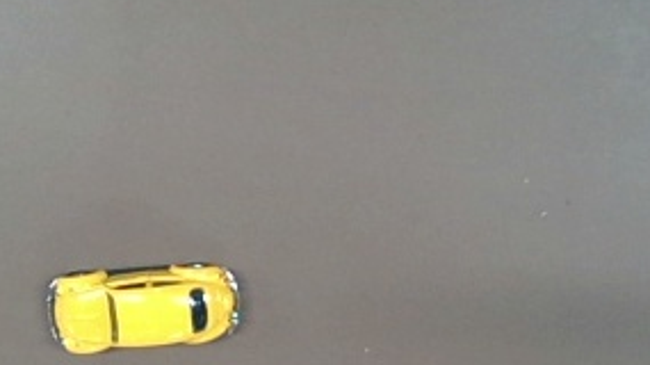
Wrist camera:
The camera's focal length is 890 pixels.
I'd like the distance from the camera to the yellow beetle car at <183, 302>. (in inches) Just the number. 19.6
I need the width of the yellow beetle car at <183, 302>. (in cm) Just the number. 4.5
